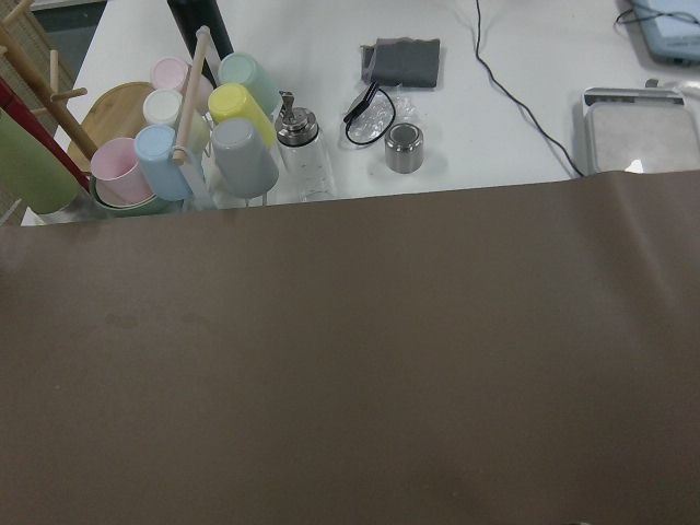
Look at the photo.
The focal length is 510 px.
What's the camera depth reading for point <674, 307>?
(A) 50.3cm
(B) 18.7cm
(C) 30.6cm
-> A
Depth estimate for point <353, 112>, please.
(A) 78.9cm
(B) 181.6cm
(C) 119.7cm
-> A
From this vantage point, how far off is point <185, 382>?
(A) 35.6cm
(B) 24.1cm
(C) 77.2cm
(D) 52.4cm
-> D
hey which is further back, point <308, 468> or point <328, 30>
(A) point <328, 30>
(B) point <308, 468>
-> A
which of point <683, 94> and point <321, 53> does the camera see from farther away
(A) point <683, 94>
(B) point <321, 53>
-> B
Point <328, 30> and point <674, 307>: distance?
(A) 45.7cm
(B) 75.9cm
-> B
